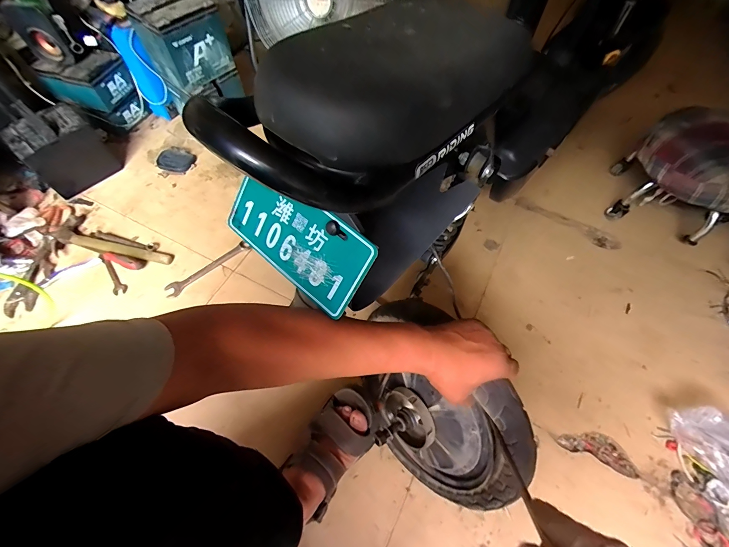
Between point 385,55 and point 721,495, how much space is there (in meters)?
0.981

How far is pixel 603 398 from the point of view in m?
0.755

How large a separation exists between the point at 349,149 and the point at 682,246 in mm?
1153

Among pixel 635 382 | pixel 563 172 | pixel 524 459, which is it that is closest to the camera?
pixel 524 459

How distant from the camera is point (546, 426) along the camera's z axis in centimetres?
72.3

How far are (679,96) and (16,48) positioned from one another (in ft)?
7.317

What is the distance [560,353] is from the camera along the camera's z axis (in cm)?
80.6

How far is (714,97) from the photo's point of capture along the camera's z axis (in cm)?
134.9

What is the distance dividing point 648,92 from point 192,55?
1586 mm

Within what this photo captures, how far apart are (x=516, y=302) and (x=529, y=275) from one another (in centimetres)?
9.5

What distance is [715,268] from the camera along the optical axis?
926mm

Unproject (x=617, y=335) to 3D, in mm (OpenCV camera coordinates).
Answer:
(619, 153, 831)

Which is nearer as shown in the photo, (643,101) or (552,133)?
(552,133)

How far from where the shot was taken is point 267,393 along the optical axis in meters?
0.713

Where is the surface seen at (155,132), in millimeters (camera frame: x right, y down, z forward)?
(-694, -469, 1127)

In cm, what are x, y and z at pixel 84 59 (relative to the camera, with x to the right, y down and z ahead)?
(-84.2, -64.2, 102.0)

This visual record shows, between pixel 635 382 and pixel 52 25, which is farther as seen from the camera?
pixel 52 25

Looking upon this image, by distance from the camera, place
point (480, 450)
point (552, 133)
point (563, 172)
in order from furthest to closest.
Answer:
point (563, 172) > point (552, 133) > point (480, 450)

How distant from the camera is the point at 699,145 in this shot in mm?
834

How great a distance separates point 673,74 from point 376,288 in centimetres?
177.8

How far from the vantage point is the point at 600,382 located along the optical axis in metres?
0.774

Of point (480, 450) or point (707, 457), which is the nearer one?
point (480, 450)

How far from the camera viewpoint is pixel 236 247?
36.05 inches
